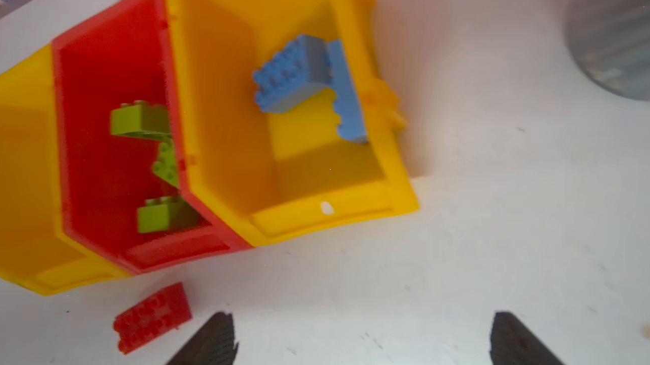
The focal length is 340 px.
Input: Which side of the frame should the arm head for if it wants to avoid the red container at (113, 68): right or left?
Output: right
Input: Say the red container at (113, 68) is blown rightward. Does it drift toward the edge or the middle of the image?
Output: the middle
